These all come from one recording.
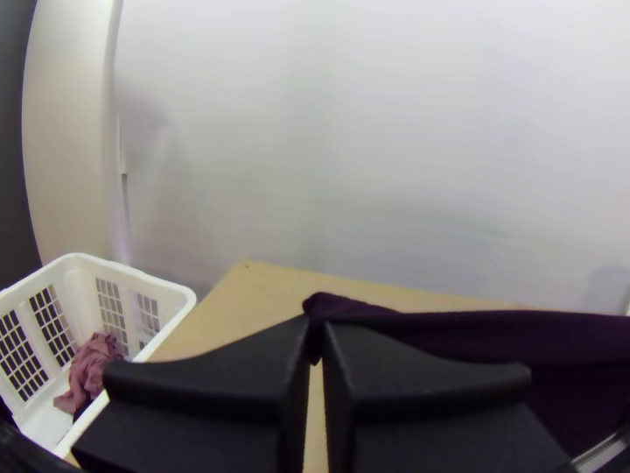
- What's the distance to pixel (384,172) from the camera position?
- 22.4 inches, roughly.
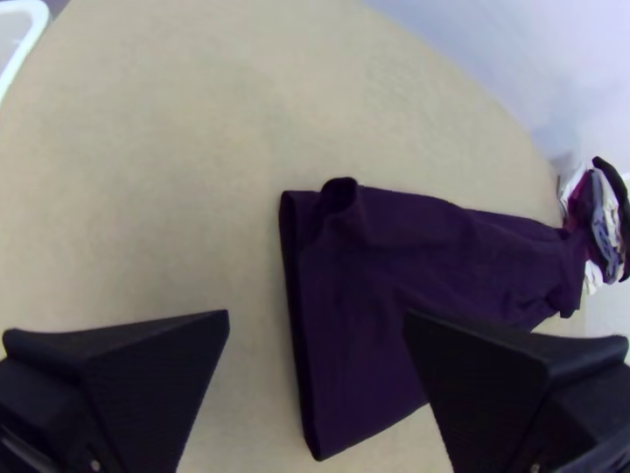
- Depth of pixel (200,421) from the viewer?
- About 5.3 inches.
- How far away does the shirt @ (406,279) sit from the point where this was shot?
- Estimated at 8.2 inches.
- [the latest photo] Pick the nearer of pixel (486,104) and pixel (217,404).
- The nearer one is pixel (217,404).
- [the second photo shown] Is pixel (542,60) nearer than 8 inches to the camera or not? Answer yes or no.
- no
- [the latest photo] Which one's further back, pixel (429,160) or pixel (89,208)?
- That's pixel (429,160).
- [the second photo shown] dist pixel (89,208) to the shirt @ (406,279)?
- Around 8.2 inches.
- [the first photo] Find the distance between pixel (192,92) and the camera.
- Roughly 22.1 inches from the viewpoint.
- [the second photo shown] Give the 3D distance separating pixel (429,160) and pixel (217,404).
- Around 10.6 inches.
